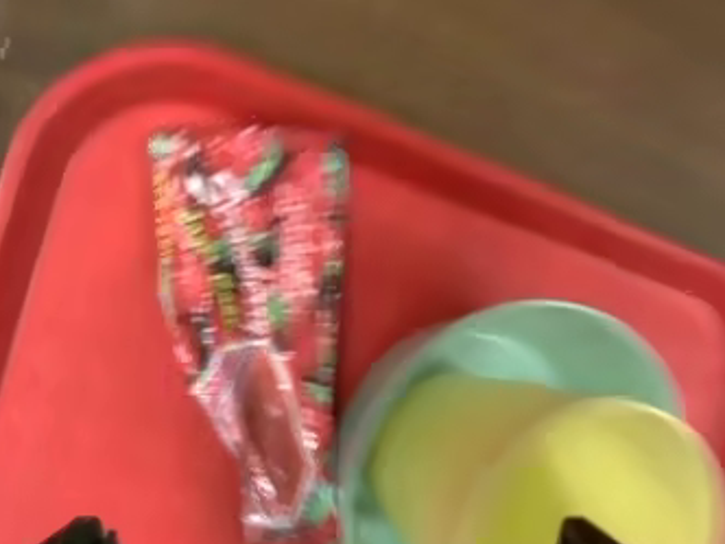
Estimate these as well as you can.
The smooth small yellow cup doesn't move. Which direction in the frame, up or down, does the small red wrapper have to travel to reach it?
down
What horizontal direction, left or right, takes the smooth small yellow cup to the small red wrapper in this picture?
left
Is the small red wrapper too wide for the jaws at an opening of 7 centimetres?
no
